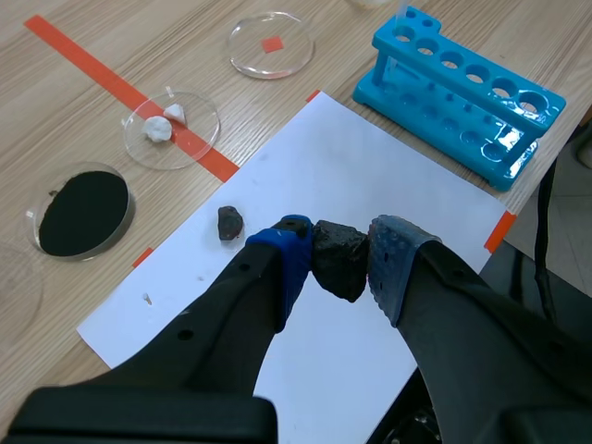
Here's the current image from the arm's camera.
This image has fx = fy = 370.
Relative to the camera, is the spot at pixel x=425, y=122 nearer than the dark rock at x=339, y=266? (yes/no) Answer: no
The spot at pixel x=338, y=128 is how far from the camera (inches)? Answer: 13.4 in
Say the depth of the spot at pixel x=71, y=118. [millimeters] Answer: 350 mm
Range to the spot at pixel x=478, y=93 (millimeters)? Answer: 263 mm
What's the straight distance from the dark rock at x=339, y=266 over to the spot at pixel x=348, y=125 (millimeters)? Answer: 231 mm
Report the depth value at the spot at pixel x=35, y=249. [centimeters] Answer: 29.7 cm
